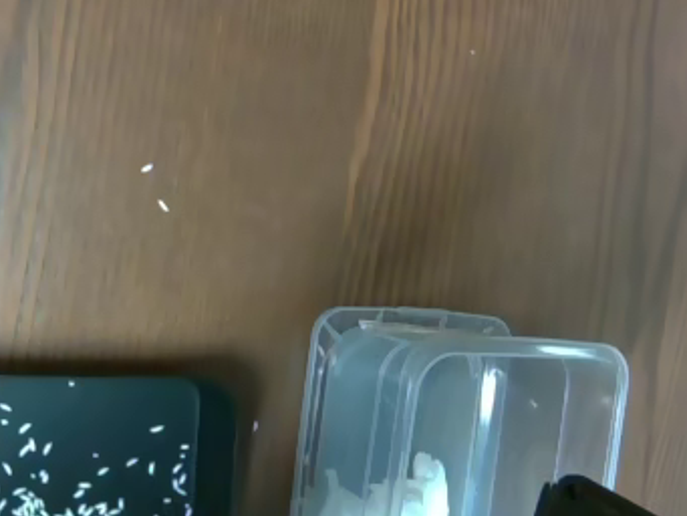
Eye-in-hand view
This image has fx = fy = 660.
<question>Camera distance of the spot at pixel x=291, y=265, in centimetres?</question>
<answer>About 38.2 centimetres</answer>
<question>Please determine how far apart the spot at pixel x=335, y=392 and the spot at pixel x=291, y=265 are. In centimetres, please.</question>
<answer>About 7.7 centimetres</answer>
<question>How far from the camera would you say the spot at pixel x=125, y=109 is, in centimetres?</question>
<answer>About 33.3 centimetres</answer>
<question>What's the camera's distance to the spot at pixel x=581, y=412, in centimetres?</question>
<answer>About 37.5 centimetres</answer>
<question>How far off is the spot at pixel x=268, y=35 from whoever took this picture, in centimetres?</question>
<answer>About 36.7 centimetres</answer>
